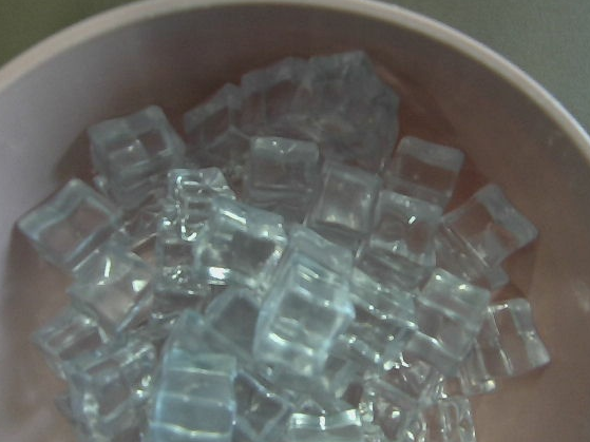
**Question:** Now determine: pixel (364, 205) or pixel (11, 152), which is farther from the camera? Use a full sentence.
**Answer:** Comparing how far pixel (364, 205) and pixel (11, 152) are from the camera, the farther is pixel (364, 205).

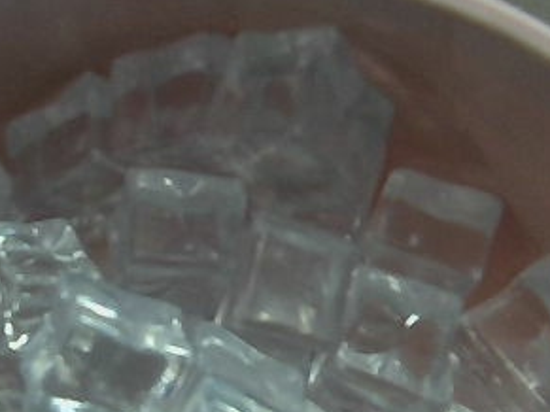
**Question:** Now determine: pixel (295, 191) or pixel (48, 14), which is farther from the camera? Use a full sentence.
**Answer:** Comparing how far pixel (295, 191) and pixel (48, 14) are from the camera, the farther is pixel (295, 191).

